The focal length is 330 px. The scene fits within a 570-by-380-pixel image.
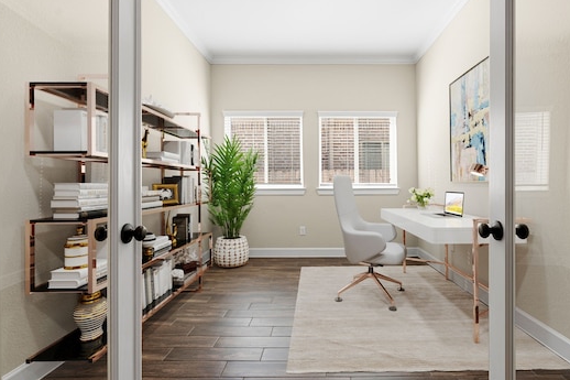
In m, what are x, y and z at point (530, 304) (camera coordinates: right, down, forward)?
(0.73, 0.34, 0.99)

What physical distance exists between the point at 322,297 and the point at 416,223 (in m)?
1.10

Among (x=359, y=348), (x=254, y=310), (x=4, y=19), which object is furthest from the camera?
(x=254, y=310)

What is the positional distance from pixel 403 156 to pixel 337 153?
97cm

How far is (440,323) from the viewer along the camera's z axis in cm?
255

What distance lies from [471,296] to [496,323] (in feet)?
7.69

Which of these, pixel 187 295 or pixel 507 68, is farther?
pixel 187 295

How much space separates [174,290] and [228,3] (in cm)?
292

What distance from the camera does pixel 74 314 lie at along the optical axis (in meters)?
1.11

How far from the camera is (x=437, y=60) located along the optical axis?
4024 millimetres

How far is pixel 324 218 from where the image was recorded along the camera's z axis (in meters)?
4.92

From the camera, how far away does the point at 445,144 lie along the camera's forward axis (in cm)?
383

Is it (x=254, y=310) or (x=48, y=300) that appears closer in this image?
(x=48, y=300)

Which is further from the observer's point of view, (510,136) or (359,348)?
(359,348)

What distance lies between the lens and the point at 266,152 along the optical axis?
16.4ft

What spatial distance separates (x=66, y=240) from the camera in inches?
41.5

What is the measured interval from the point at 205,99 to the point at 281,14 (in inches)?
62.9

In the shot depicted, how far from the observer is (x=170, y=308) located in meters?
2.93

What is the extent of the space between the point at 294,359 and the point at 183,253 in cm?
199

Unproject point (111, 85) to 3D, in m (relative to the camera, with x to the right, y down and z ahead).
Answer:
(-0.54, -0.33, 1.03)

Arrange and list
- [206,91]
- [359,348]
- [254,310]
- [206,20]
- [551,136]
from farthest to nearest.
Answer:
1. [206,91]
2. [206,20]
3. [254,310]
4. [359,348]
5. [551,136]

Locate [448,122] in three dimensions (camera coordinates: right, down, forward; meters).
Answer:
(1.85, -0.76, 3.73)

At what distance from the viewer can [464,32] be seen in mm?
3319
